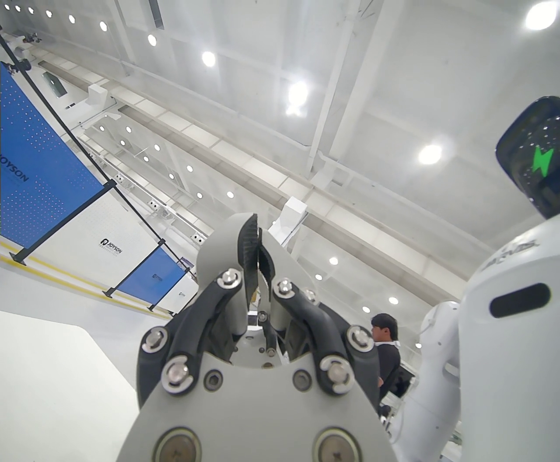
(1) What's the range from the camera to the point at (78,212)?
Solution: 6.9 ft
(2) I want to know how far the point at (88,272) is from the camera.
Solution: 8.6 ft
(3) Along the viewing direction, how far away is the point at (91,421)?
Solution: 1.1 ft
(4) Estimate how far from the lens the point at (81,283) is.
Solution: 8.5 ft
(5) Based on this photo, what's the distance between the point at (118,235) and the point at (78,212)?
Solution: 2.1 ft
